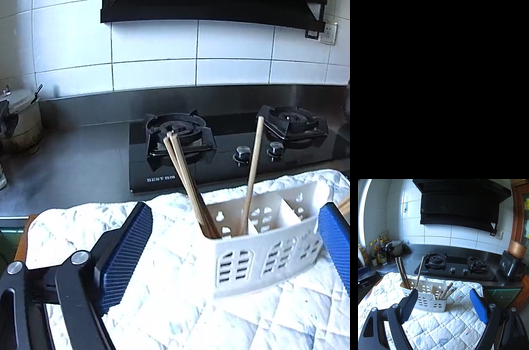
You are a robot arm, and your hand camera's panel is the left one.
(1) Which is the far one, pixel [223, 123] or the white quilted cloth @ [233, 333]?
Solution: Between pixel [223, 123] and the white quilted cloth @ [233, 333], the object deeper in the scene is pixel [223, 123].
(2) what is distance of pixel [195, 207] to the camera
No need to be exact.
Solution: The range from the camera to pixel [195, 207] is 28 cm.
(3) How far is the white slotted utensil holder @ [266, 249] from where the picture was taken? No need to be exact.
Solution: The distance between the camera and the white slotted utensil holder @ [266, 249] comes out to 28 cm.
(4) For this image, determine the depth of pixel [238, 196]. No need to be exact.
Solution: Pixel [238, 196] lies at roughly 52 cm from the camera.
